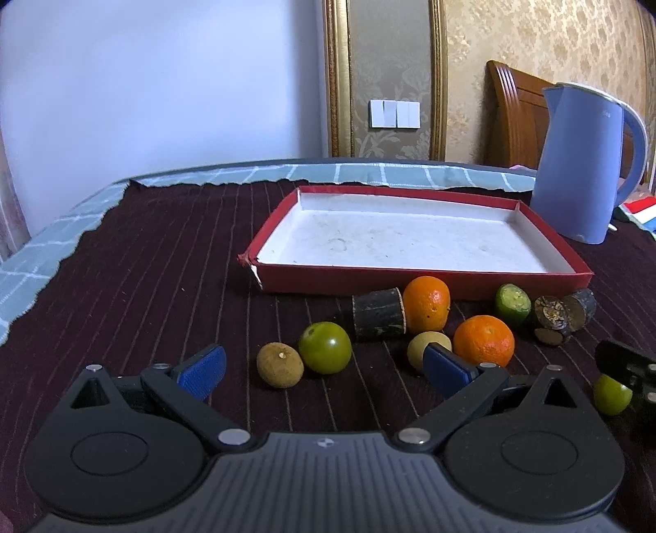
In terms of depth, which comes first from the camera: pixel (347,48) or the cut green fruit @ (513,304)?
=> the cut green fruit @ (513,304)
For pixel (196,66) and the green round fruit @ (325,347), how much farther from the camera is the first?
=> 55.9 centimeters
How far from the camera would you say the brown longan @ (280,365) is?
=> 17.4 centimeters
I need the actual distance from the green round fruit @ (325,347) to the brown longan @ (280,365), not the on-screen one.
=> 2.9 centimeters
